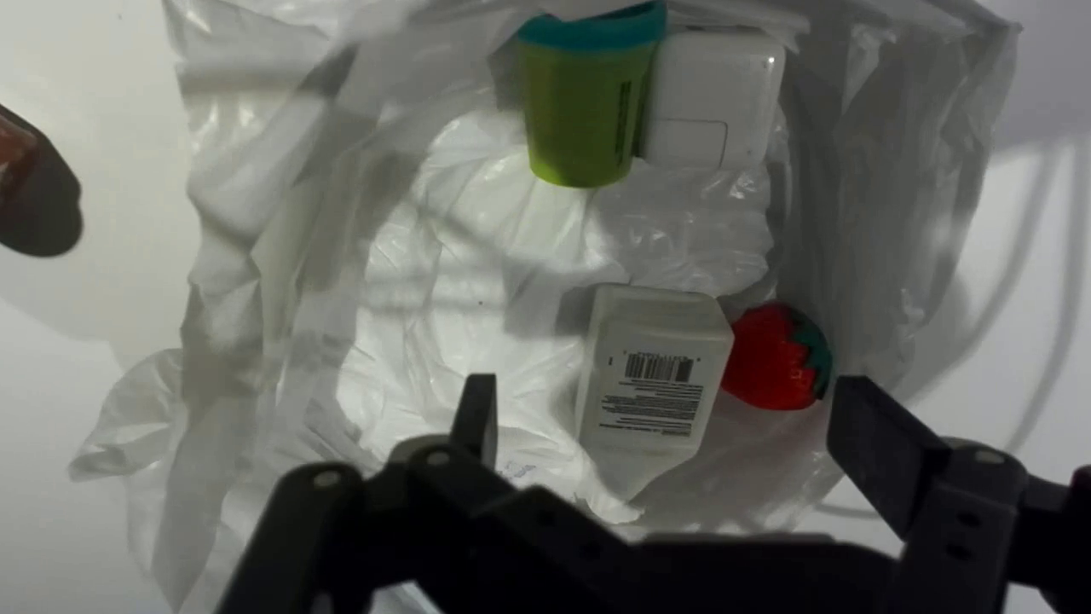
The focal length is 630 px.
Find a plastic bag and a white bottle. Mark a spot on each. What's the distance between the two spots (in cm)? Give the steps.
Plastic bag: at (312, 73), depth ~ 14.3 cm
White bottle: at (660, 338), depth ~ 24.7 cm
Difference across the image ~ 11.8 cm
Depth difference = 24.7 - 14.3 = 10.4 cm
Total distance = sqrt(difference across the image**2 + depth difference**2) = sqrt(11.8**2 + 10.4**2) = 15.7 cm
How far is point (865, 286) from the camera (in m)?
0.23
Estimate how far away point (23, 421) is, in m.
0.32
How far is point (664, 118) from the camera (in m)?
0.21
